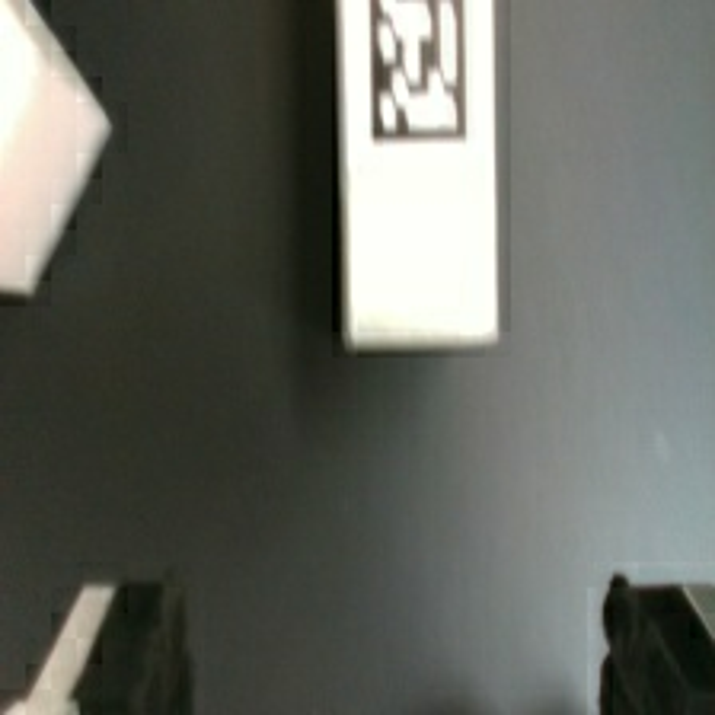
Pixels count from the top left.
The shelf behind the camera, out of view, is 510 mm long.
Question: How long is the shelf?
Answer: 510 mm.

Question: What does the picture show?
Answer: It shows a white block-like piece with a black-and-white square-patterned marker and part of another white object on a dark grey surface, with gripper jaws at the bottom corners.

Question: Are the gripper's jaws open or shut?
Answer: The gripper's jaws are open, set wide apart.

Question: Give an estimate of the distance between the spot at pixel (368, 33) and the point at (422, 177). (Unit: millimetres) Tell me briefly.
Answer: Roughly 20 millimetres.

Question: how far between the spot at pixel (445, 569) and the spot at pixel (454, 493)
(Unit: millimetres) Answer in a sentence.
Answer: It comes to 11 millimetres.

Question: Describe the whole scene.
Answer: A plain dark grey surface fills most of the view, looking lighter towards the right. A long white piece with a black-and-white marker comes in from the top, and part of another white object shows at the upper left. Dark gripper jaws are visible in the two bottom corners.

